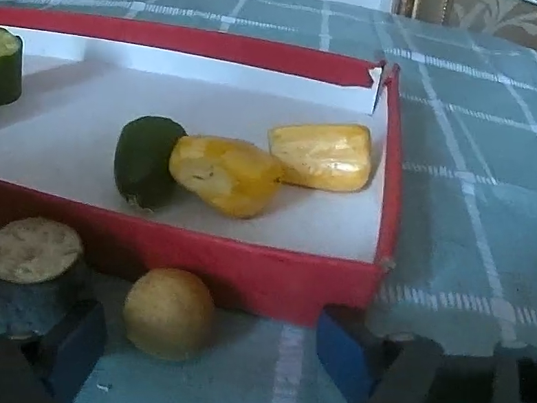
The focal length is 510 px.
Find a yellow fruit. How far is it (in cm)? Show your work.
Pixel: (168, 313)
Edges: (123, 304), (215, 322)
Size in the image = √((215 − 123)² + (322 − 304)²) = 94 px
True size ≈ 2.9 cm
Distance = focal length × true size ÷ size in the image = 510 × 2.9 ÷ 94 = 15.7 cm
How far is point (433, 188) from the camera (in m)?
0.259
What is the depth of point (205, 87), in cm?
32.5
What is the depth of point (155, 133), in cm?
22.1
